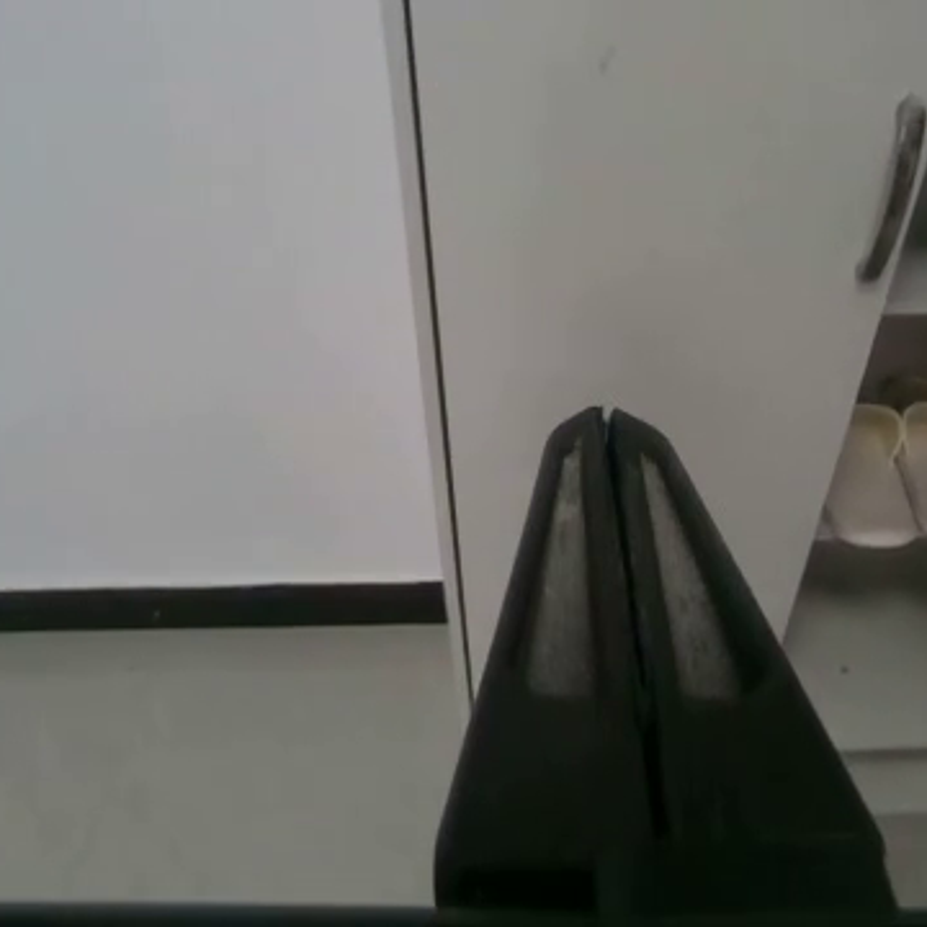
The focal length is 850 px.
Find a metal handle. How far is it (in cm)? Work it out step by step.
Pixel: (910, 112)
Endpoints: (871, 281), (917, 99)
Span in the image = √((917 - 871)² + (281 - 99)²) = 188 px
Real span ≈ 9.2 cm
Depth = focal length · real span / span in the image = 850 · 9.2 / 188 = 41.6 cm
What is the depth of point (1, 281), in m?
0.757
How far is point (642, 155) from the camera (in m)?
0.400
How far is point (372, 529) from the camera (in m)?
0.970
